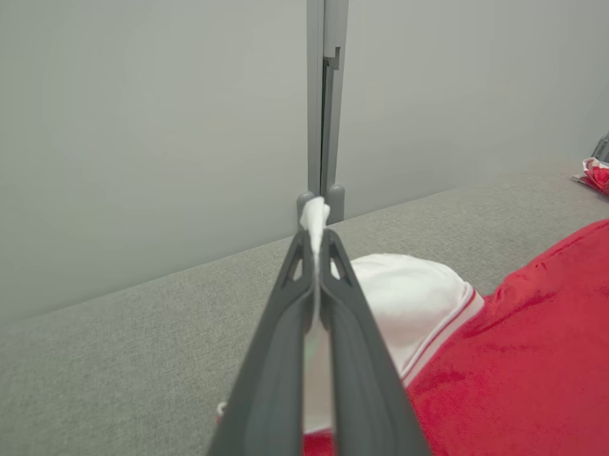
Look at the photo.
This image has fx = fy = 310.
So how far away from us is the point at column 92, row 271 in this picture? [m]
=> 0.556
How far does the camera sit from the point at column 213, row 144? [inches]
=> 20.1
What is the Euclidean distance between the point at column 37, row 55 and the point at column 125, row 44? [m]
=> 0.099
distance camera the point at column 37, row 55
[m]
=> 0.369
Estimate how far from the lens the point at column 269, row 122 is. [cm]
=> 52.6
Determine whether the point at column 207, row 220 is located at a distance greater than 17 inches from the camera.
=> yes
